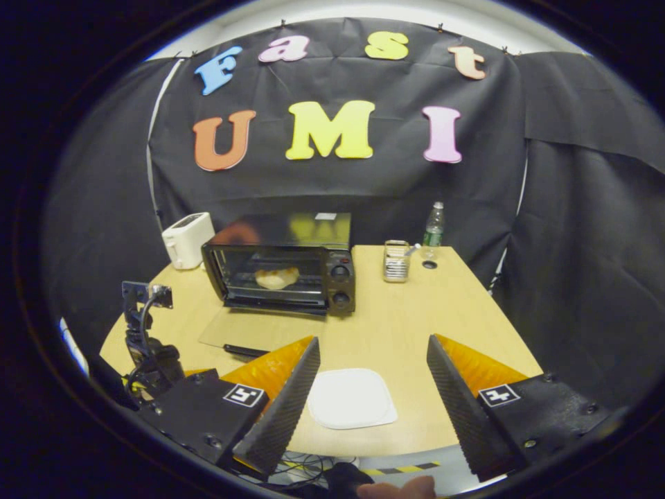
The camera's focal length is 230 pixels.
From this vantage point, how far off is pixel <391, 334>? 414 mm.
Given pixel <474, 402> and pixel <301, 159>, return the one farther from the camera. Pixel <301, 159>.
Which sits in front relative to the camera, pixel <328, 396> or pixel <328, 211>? Pixel <328, 396>.
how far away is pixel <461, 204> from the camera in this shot 849 mm.
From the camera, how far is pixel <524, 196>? 731 mm.
